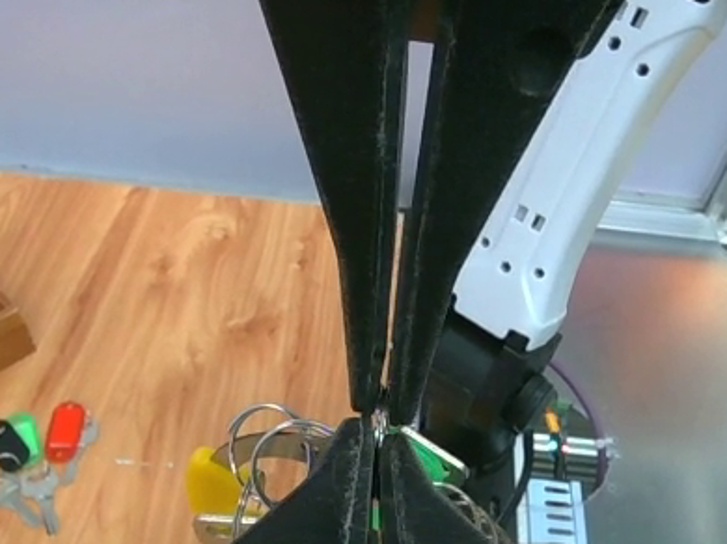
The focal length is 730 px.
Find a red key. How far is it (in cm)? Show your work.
Location: (64, 431)
Endpoints: (57, 464), (72, 402)
Apparent size = √((72 − 57)² + (464 − 402)²) = 64 px
Real size ≈ 4.7 cm
Depth = focal length × real size / apparent size = 730 × 4.7 / 64 = 53.6 cm
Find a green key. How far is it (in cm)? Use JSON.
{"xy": [27, 435], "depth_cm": 51.3}
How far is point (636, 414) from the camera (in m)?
0.568
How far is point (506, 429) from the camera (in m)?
0.434
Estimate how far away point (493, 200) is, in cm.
11.1
